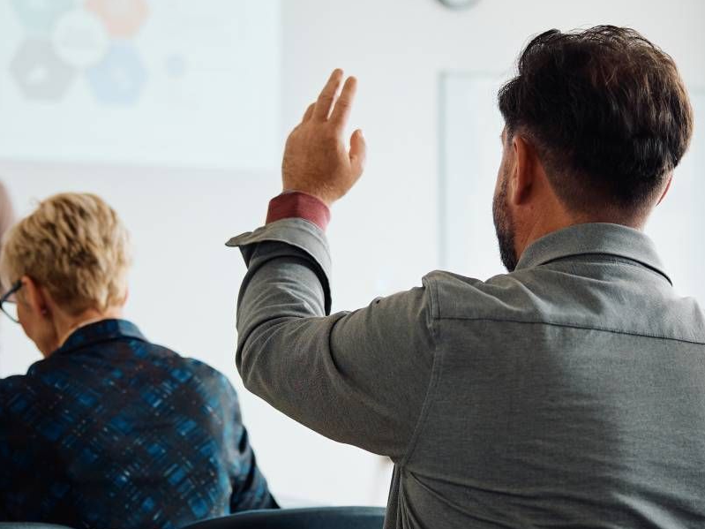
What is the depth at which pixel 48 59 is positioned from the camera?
597cm

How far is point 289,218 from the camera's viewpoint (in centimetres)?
191

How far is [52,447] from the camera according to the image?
2530 mm

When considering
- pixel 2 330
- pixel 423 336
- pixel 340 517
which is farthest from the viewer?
pixel 2 330

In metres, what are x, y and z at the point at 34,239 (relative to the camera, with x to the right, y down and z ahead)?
(-0.59, -0.05, 2.83)

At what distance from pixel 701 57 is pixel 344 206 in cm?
205

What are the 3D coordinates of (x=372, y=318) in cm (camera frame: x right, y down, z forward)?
(2, 6, 167)

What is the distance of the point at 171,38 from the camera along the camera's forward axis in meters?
6.17

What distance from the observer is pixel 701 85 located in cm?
735

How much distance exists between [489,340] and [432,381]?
76mm

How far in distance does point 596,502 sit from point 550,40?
57 centimetres

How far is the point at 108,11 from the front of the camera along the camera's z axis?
606 cm

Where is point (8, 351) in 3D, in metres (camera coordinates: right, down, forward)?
(-1.33, 0.34, 5.88)

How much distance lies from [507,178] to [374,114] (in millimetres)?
4755

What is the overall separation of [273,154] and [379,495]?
1.55 meters

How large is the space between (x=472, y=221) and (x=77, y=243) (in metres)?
4.20

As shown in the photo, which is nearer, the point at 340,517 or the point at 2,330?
the point at 340,517

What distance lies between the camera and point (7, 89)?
5.90 meters

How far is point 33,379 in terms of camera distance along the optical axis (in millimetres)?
2542

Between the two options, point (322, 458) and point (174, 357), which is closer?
point (174, 357)

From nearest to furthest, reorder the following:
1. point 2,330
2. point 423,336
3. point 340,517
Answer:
point 423,336 < point 340,517 < point 2,330

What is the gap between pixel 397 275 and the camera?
6.65m
